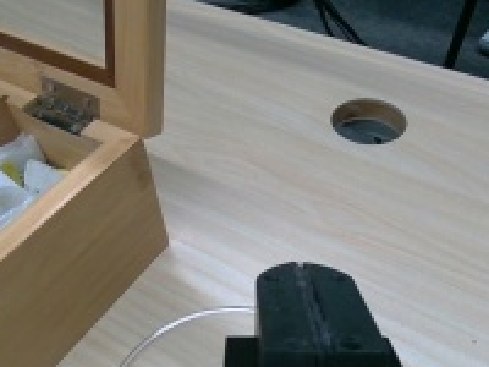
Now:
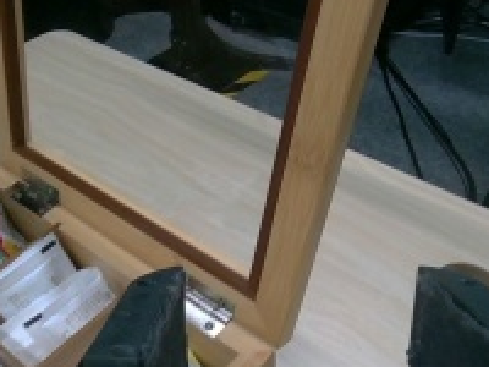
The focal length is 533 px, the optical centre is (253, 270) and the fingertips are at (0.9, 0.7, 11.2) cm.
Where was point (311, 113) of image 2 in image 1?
out of view
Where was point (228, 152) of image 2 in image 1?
out of view
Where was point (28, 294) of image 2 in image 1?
out of view
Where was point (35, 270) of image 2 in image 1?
out of view
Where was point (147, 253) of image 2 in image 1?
[11, 71]
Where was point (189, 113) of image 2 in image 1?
out of view
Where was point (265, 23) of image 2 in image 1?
out of view
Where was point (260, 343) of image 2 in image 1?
[126, 133]
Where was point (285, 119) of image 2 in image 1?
out of view
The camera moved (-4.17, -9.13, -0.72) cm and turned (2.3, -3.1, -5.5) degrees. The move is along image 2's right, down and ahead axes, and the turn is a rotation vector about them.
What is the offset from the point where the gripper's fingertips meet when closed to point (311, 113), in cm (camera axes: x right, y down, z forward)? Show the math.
Match in image 1: out of view, so can't triangulate
Depth by eye ≈ 19.2 cm
Right of the camera = (x − centre x) × depth ÷ focal length = (311 − 253) × 19.2 ÷ 533 = 2.1 cm
Down from the camera = (y − centre y) × depth ÷ focal length = (113 − 270) × 19.2 ÷ 533 = -5.7 cm
From the fingertips = (right, down, depth) − fingertips = (2.1, -5.7, 19.2) − (0.9, 0.7, 11.2) = (1.2, -6.4, 8.0) cm
Between the fingers? no
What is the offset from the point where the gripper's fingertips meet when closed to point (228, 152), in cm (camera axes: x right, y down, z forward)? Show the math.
Match in image 1: out of view, so can't triangulate
Depth by eye ≈ 24.0 cm
Right of the camera = (x − centre x) × depth ÷ focal length = (228 − 253) × 24.0 ÷ 533 = -1.1 cm
Down from the camera = (y − centre y) × depth ÷ focal length = (152 − 270) × 24.0 ÷ 533 = -5.3 cm
From the fingertips = (right, down, depth) − fingertips = (-1.1, -5.3, 24.0) − (0.9, 0.7, 11.2) = (-2.0, -6.0, 12.8) cm
Between the fingers? no
